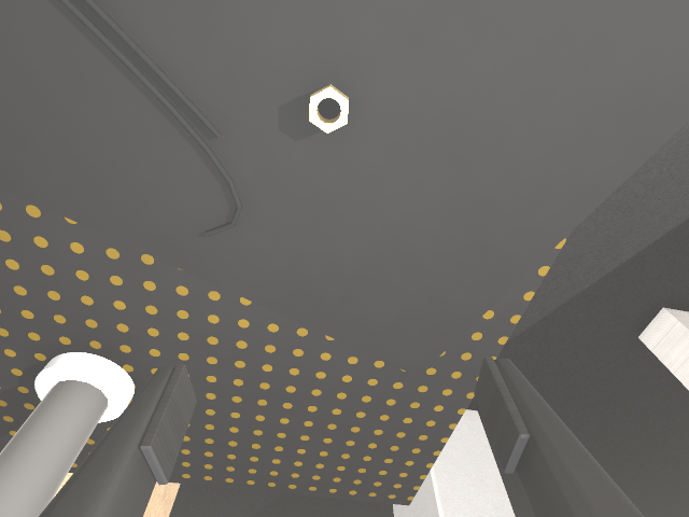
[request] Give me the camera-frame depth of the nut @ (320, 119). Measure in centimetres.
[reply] 25.4cm
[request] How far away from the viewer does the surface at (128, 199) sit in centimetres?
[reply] 29.6cm
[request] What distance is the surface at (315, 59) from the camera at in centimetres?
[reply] 24.6cm
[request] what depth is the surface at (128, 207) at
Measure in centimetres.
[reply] 30.0cm
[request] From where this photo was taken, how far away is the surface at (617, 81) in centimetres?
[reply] 25.5cm
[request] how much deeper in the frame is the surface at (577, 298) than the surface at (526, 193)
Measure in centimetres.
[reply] 86.7cm
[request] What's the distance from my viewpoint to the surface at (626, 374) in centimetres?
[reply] 134.6cm
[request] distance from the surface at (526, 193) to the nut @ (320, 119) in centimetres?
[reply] 17.2cm
